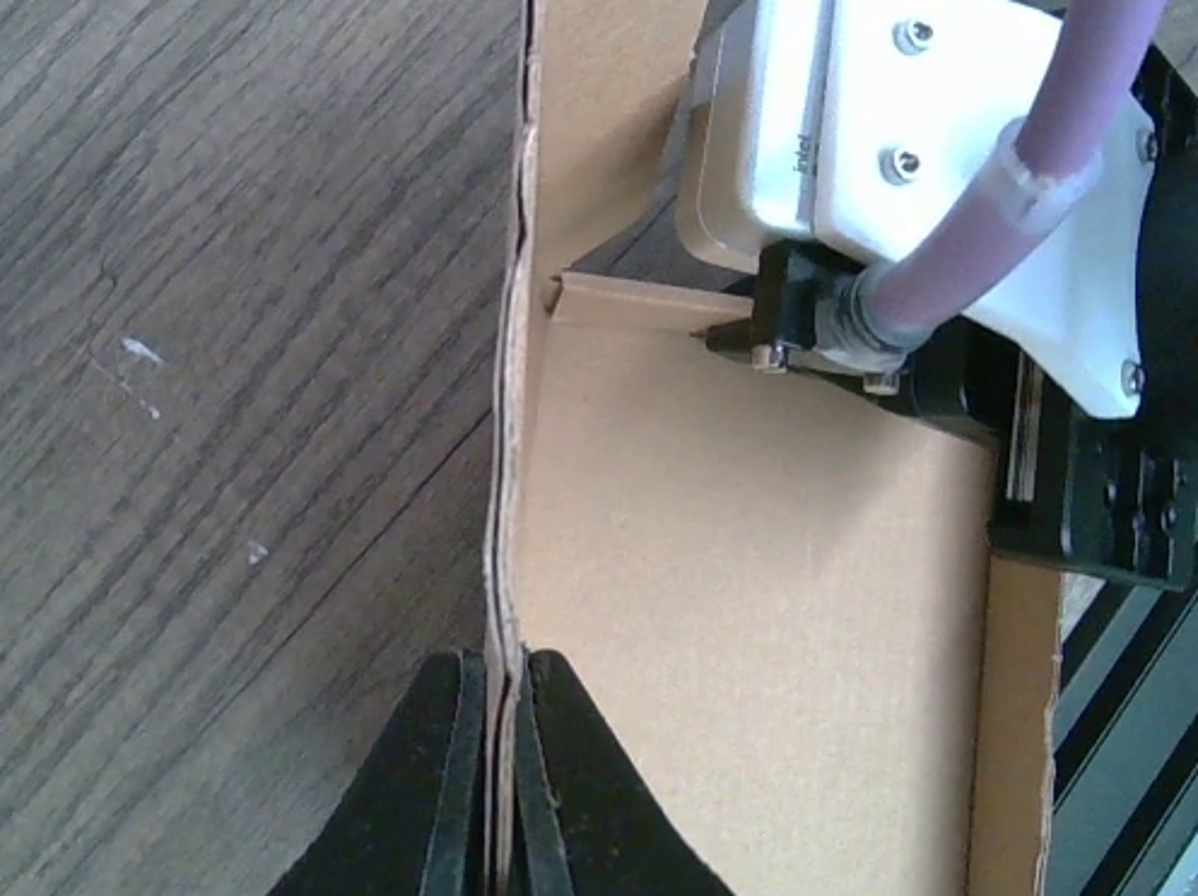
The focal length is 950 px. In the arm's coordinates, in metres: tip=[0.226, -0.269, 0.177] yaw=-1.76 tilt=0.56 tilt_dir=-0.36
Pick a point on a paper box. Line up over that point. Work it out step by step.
Paper box: pixel (750, 557)
Spot straight below the gripper: (429, 562)
Error right in the picture ≈ 0.090 m
Error up in the picture ≈ 0.000 m
Picture right, in the arm's axes = (cos(yaw), sin(yaw)) = (cos(-1.76), sin(-1.76)) = (-0.188, -0.982)
Picture up, in the arm's axes = (-sin(yaw), cos(yaw)) = (0.982, -0.188)
Move = error right × picture right + error up × picture up = 0.090 × (-0.188, -0.982) + 0.000 × (0.982, -0.188) = (-0.017, -0.088) m
Goal = tip + move = (0.226, -0.269) + (-0.017, -0.088) = (0.209, -0.357) m
Distance to move = √((-0.017)² + (-0.088)²) = 0.090 m
Lined up already (within 0.02 m)? 0.090 ≥ 0.02, so no
